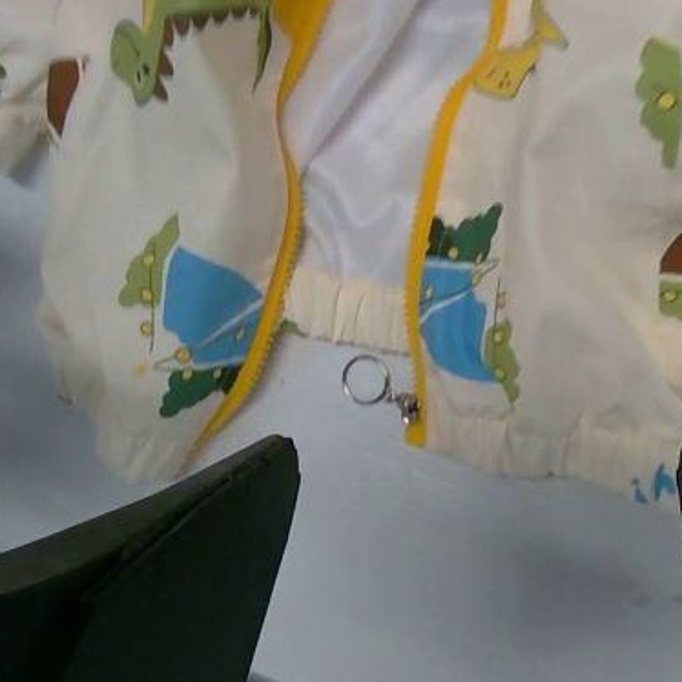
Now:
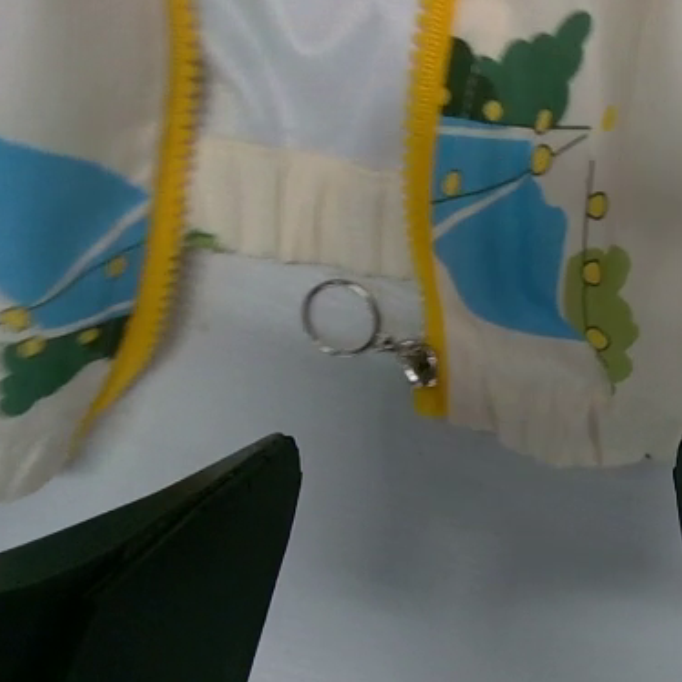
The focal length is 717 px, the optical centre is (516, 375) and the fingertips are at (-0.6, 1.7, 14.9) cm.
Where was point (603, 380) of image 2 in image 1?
[507, 403]
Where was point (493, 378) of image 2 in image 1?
[450, 408]
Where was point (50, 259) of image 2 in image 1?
[208, 324]
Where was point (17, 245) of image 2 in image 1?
[193, 314]
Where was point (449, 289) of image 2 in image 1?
[426, 354]
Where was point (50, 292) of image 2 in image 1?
[204, 342]
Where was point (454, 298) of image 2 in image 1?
[429, 359]
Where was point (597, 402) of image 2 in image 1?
[509, 424]
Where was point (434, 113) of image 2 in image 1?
[422, 254]
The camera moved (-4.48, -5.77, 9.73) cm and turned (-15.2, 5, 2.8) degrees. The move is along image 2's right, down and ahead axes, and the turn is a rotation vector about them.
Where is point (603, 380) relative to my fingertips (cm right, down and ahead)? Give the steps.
Match in image 1: (507, 403)
Lens distortion: small
With the camera's turn undone = (507, 403) rotated by (15.2, -5, -2.8) degrees = (439, 212)
Disparity in y = 212 − 380 = -168 px
Pixels from centre = 212 − 375 = -163 px
Depth = (focal length × move down − pixels from centre × move ahead) ÷ disparity = (717 × (-5.77) − (-163) × 9.73) ÷ (-168) = (-4137.09 − (-1585.99)) ÷ (-168) = -2551.1 ÷ (-168) = 15.2 cm
Right of the camera = (x − centre x) × depth ÷ focal length = (603 − 516) × 15.2 ÷ 717 = 1.8 cm
Down from the camera = (y − centre y) × depth ÷ focal length = (380 − 375) × 15.2 ÷ 717 = 0.1 cm
Offset = (right, down, depth) − fingertips = (1.8, 0.1, 15.2) − (-0.6, 1.7, 14.9) = (2.4, -1.6, 0.3) cm
If I closed now, would that point be between the fingertips? maybe
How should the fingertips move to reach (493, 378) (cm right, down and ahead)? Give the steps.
Match in image 1: (450, 408)
Lens distortion: small
With the camera's turn undone = (450, 408) rotated by (15.2, -5, -2.8) degrees = (381, 219)
Disparity in y = 219 − 378 = -159 px
Pixels from centre = 219 − 375 = -156 px
Depth = (focal length × move down − pixels from centre × move ahead) ÷ disparity = (717 × (-5.77) − (-156) × 9.73) ÷ (-159) = (-4137.09 − (-1517.88)) ÷ (-159) = -2619.21 ÷ (-159) = 16.5 cm
Right of the camera = (x − centre x) × depth ÷ focal length = (493 − 516) × 16.5 ÷ 717 = -0.5 cm
Down from the camera = (y − centre y) × depth ÷ focal length = (378 − 375) × 16.5 ÷ 717 = 0.1 cm
Offset = (right, down, depth) − fingertips = (-0.5, 0.1, 16.5) − (-0.6, 1.7, 14.9) = (0.1, -1.6, 1.6) cm
If I closed now, would that point be between the fingertips? no
